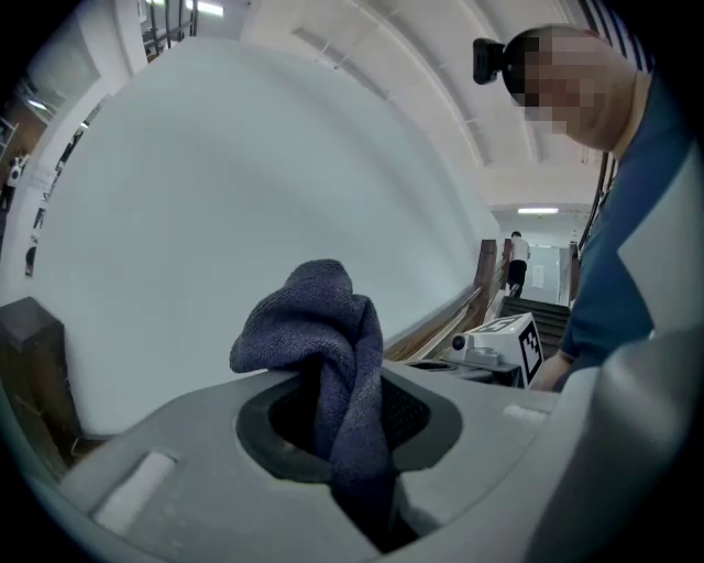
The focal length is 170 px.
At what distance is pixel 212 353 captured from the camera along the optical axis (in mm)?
295

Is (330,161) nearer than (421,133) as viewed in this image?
Yes

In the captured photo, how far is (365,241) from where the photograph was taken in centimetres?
52.4

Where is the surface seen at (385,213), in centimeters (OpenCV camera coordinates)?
(11.9, -24.0, 56.3)

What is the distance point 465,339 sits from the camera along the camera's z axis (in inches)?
6.66

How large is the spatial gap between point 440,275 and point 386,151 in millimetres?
697

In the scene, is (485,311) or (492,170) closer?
(485,311)

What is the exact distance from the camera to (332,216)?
0.444m

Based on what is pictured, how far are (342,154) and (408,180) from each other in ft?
1.105

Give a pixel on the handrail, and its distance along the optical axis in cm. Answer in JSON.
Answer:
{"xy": [444, 320], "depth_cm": 74.0}

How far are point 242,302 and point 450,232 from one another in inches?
43.45

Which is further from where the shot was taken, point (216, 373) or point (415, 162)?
point (415, 162)

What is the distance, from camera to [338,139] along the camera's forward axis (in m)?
0.411

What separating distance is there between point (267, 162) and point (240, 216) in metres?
0.145

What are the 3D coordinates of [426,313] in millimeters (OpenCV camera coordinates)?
(396, 177, 835)

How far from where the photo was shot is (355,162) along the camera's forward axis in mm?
460

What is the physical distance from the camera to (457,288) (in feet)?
3.591

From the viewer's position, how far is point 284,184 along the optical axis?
13.77 inches

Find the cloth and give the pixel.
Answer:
(325, 329)
